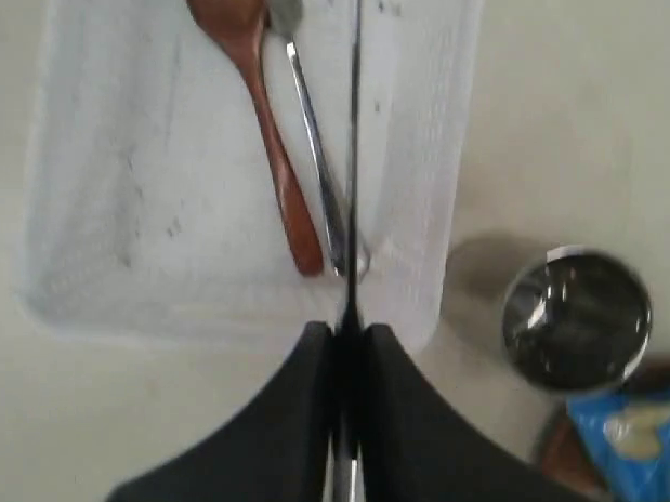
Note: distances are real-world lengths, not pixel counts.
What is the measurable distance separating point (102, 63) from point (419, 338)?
0.722 feet

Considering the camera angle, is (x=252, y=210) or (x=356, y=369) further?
(x=252, y=210)

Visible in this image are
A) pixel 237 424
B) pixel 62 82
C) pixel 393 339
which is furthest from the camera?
pixel 62 82

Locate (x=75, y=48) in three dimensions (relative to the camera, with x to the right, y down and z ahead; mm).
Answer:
(-127, -100, 260)

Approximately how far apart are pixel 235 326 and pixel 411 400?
0.21 m

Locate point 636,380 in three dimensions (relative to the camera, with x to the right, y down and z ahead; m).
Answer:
(0.172, 0.073, 0.310)

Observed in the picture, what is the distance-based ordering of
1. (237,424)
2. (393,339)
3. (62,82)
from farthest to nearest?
(62,82) → (393,339) → (237,424)

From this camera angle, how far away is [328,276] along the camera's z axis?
290mm

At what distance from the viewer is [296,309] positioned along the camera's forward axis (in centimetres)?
29.0

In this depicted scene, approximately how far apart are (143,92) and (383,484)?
251 mm

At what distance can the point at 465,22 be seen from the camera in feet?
0.95

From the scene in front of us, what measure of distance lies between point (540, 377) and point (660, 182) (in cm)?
15.5

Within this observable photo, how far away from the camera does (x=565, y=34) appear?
29.8cm

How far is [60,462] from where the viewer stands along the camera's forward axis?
281 millimetres

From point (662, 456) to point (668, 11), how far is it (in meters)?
0.25

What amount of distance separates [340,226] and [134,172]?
109 mm

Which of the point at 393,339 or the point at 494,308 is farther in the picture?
the point at 494,308

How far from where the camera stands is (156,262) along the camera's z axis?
276 millimetres

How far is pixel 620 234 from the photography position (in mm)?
317

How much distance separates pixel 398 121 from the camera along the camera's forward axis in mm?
289

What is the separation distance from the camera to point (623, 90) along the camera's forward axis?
30.7cm

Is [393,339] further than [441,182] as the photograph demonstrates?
No

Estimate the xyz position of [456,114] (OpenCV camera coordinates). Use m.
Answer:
(0.067, -0.076, 0.294)
